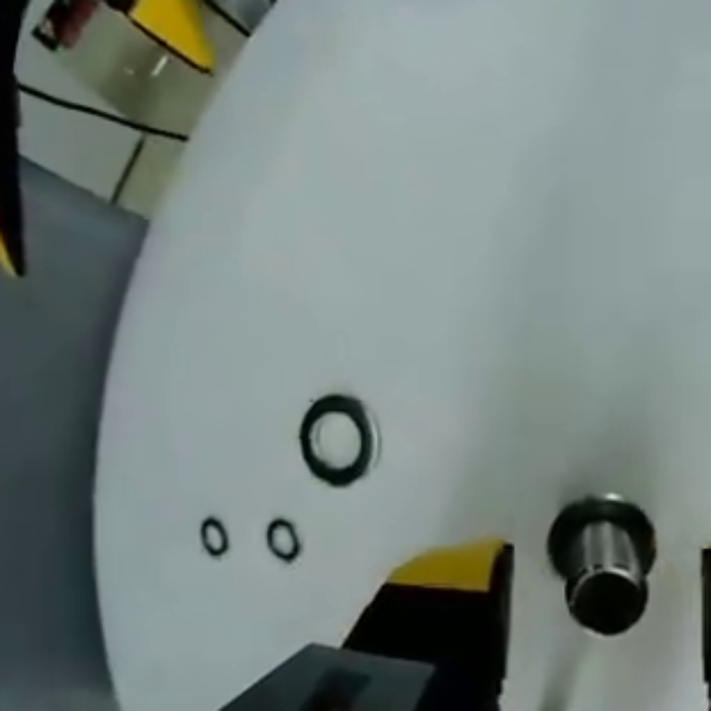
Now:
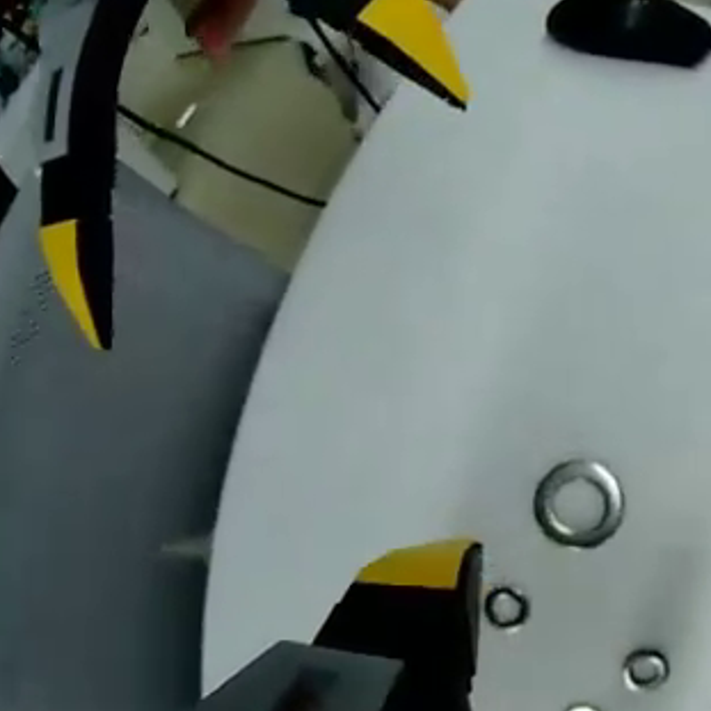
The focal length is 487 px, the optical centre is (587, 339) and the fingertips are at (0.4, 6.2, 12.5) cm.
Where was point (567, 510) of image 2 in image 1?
[331, 448]
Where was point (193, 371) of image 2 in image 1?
[78, 324]
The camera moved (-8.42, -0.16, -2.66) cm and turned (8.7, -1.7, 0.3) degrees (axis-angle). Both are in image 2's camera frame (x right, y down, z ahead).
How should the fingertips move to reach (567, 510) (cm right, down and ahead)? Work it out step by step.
Same point in image 1: (331, 448)
Lens distortion: too large to triangulate
Depth ≈ 18.4 cm
Right of the camera ≈ -0.8 cm
Down from the camera ≈ 6.8 cm
From the fingertips = (right, down, depth) - fingertips = (-0.8, 6.8, 18.4) - (0.4, 6.2, 12.5) = (-1.2, 0.6, 5.9) cm
Would closing now pinch that exact spot? no
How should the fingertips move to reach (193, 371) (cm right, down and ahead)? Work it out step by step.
Same point in image 1: (78, 324)
Lens distortion: too large to triangulate
Depth ≈ 18.8 cm
Right of the camera ≈ -20.2 cm
Down from the camera ≈ 1.6 cm
From the fingertips = (right, down, depth) - fingertips = (-20.2, 1.6, 18.8) - (0.4, 6.2, 12.5) = (-20.6, -4.6, 6.3) cm
Would closing now pinch that exact spot? no
